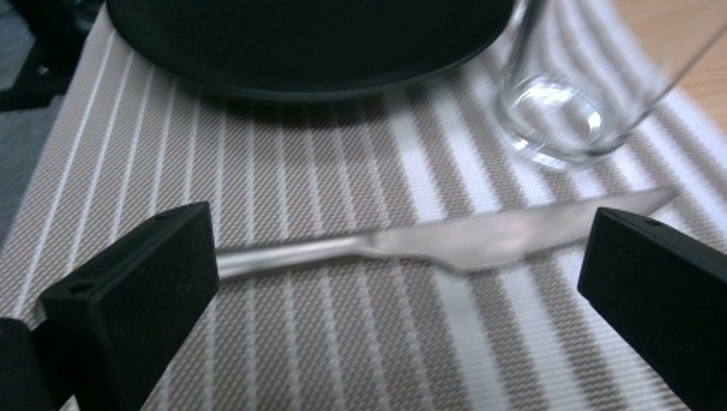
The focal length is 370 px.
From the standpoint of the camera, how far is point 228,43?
0.18 metres

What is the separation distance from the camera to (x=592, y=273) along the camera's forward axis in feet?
0.27

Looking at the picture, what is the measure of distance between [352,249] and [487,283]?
0.05 metres

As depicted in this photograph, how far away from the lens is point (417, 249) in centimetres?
13.2

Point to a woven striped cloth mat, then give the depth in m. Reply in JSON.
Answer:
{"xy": [283, 343], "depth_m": 0.118}

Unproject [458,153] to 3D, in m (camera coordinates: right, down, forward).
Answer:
(0.041, -0.023, 0.162)

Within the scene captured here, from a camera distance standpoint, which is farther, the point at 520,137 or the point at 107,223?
the point at 520,137

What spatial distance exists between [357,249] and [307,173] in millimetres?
43

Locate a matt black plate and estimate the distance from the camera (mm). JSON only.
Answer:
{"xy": [311, 41], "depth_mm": 196}

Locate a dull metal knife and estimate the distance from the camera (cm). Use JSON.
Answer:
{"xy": [446, 240], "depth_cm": 13.4}

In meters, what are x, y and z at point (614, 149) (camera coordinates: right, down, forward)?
(0.111, -0.025, 0.164)

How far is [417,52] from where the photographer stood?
18.6 cm

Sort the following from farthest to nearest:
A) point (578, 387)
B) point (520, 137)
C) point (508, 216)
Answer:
point (520, 137) → point (508, 216) → point (578, 387)

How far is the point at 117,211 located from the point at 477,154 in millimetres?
148

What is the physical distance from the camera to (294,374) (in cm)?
11.3

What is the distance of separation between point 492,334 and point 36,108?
1.23m

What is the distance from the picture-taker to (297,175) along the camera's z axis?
0.15 metres

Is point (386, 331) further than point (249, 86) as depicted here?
No

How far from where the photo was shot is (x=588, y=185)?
153 mm

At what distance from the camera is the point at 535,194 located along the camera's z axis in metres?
0.15

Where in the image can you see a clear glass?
(556, 112)
